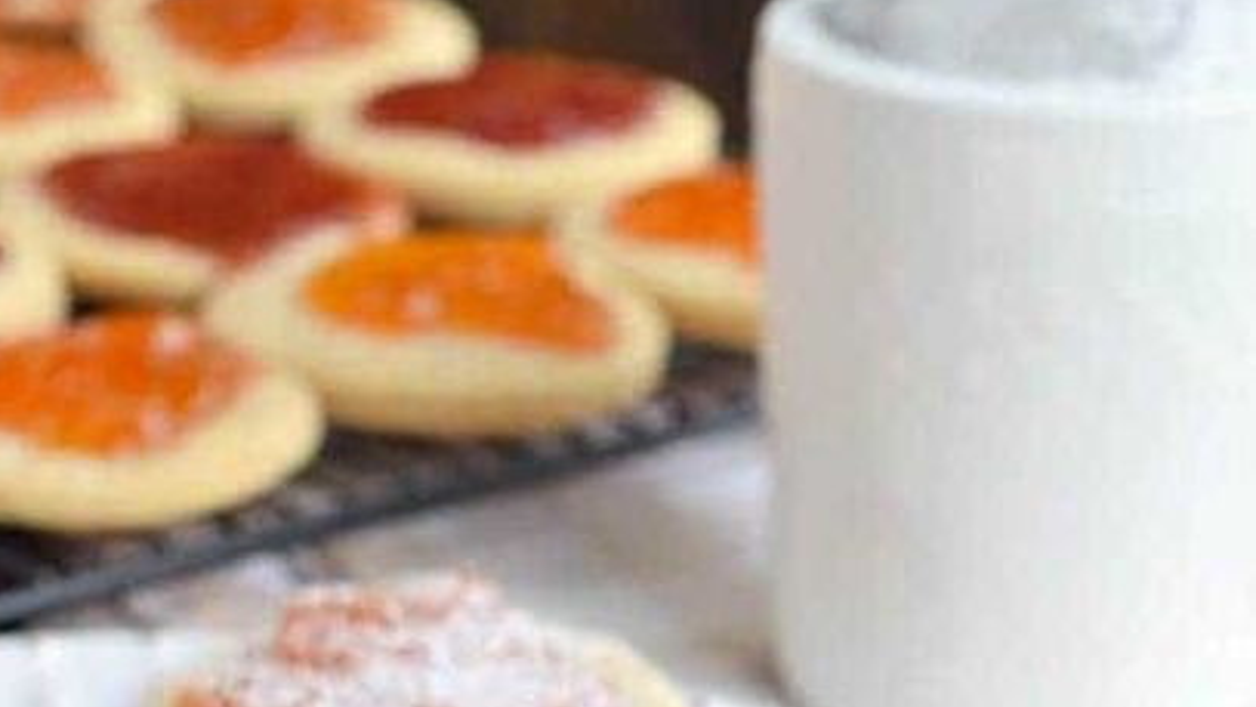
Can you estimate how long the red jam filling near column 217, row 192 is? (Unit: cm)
5.5

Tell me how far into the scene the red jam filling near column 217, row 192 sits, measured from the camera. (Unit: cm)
85.8

